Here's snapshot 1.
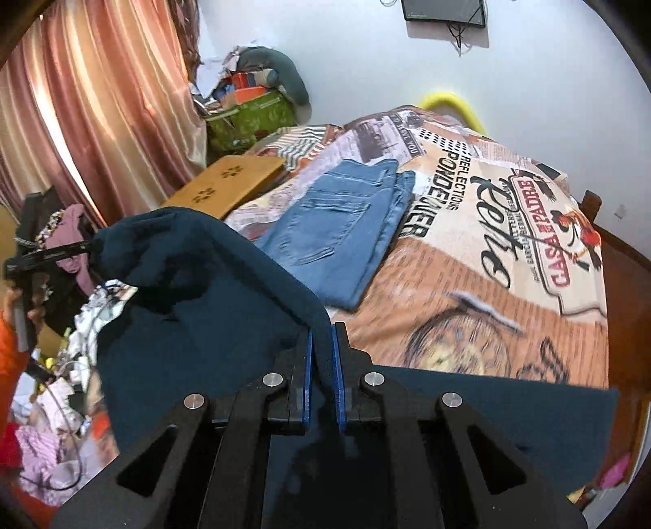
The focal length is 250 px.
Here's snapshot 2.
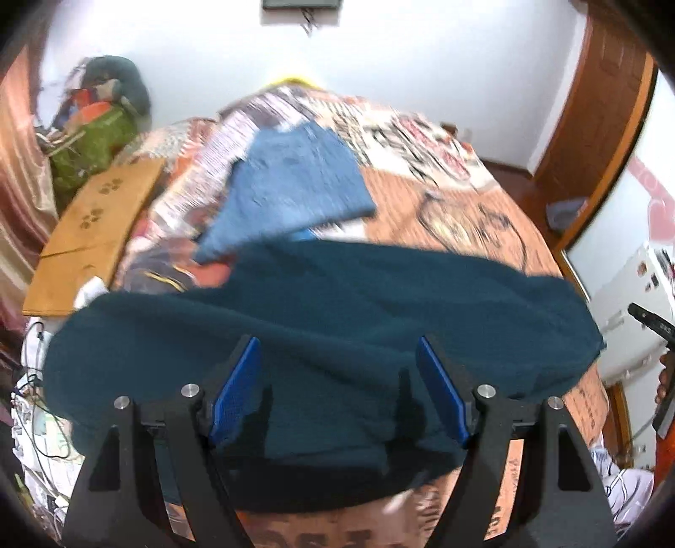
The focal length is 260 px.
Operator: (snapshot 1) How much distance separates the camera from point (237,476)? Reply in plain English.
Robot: The depth of point (237,476) is 4.0 centimetres.
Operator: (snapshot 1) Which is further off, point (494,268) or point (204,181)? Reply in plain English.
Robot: When point (494,268) and point (204,181) are compared by camera distance, the farther is point (204,181).
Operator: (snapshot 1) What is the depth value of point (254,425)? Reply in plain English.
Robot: Point (254,425) lies at roughly 5.7 centimetres from the camera.
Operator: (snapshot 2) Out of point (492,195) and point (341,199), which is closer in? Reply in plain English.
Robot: Out of point (492,195) and point (341,199), closest to the camera is point (341,199).
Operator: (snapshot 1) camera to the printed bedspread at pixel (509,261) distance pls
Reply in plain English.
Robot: The printed bedspread at pixel (509,261) appears at a camera distance of 29.4 centimetres.
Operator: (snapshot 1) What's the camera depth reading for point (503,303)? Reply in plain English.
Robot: The depth of point (503,303) is 25.7 centimetres.
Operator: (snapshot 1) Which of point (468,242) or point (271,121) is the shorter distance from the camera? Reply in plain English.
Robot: Of point (468,242) and point (271,121), the lower depth value goes to point (468,242).
